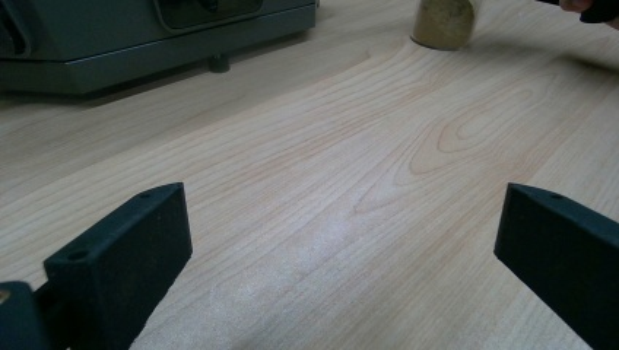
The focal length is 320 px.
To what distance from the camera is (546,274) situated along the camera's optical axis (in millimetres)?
78

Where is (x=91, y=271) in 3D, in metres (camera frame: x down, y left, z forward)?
(0.018, 0.040, 0.058)

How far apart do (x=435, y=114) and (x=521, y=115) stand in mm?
91

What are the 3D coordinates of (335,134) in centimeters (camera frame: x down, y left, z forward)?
(-3.7, -2.3, 28.8)

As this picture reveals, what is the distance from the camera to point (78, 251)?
61mm

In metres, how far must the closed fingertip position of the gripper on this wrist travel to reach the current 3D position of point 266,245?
0.103

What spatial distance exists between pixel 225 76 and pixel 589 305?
35.5 cm

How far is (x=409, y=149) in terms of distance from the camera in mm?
278

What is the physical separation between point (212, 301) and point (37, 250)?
0.387ft

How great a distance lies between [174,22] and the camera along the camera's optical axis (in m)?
0.307

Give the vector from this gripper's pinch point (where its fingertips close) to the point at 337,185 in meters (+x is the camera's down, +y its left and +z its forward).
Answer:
(0.000, -0.012, 0.129)

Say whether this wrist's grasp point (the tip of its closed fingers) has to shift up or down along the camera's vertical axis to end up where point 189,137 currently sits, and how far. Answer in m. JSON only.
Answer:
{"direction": "up", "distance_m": 0.041}

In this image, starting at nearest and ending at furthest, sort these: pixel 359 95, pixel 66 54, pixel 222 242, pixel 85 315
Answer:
1. pixel 85 315
2. pixel 222 242
3. pixel 66 54
4. pixel 359 95

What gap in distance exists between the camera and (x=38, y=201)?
0.221 metres

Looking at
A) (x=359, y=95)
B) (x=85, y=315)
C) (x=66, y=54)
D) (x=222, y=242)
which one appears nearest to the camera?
(x=85, y=315)

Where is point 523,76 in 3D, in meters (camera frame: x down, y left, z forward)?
(-0.122, -0.263, 0.386)

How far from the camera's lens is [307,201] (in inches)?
9.08

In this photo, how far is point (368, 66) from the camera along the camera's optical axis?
0.386 metres

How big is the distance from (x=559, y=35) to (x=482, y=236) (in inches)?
17.93

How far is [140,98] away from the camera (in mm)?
318

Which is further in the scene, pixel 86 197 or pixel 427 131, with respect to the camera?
pixel 427 131

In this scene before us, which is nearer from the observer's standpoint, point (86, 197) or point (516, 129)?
point (86, 197)

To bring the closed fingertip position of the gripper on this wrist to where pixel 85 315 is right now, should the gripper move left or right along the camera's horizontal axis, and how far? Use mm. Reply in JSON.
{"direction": "left", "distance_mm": 52}

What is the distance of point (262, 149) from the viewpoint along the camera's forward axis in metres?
0.270

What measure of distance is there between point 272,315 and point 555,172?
0.256 meters

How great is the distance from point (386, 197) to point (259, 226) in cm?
9.6

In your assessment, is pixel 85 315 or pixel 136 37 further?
pixel 136 37
